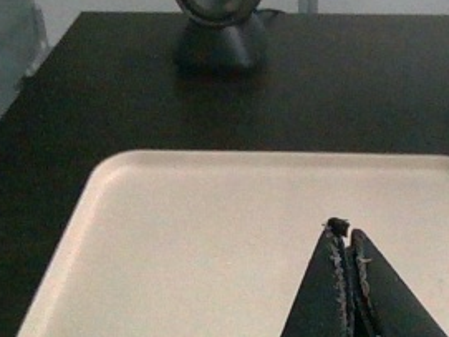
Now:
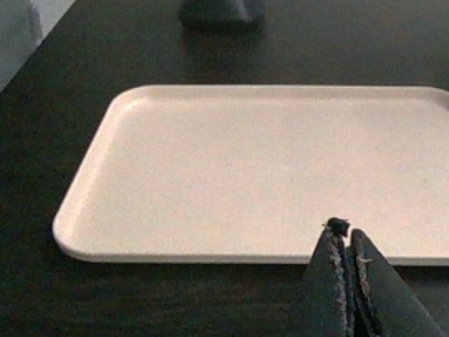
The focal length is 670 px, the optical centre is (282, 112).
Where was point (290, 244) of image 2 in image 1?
out of view
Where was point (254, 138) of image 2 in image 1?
[249, 219]
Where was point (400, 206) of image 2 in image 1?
hidden
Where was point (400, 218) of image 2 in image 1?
hidden
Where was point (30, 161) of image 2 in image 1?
out of view
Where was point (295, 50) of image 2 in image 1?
[299, 101]
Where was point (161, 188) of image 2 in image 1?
[142, 286]
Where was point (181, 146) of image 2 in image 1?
[167, 229]
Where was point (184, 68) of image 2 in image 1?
[177, 123]
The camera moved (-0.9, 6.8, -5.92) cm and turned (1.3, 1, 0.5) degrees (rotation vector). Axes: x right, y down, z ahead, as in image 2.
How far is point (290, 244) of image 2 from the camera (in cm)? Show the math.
Match in image 1: out of view, so can't triangulate
Estimated depth ~ 42.9 cm
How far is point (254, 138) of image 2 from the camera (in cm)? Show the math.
Match in image 1: (249, 219)
Lens distortion: small
Corrected for the turn = (249, 219) rotated by (-1.3, -1, -0.5) degrees = (238, 235)
Shift in y = 235 - 138 = 97 px
Pixels from centre = 235 - 112 = 123 px
Depth = (focal length * move down - pixels from centre * move ahead) / shift = (670 * 6.8 - 123 * (-5.92)) / 97 = (4556 - (-728.16)) / 97 = 5284.16 / 97 = 54.5 cm
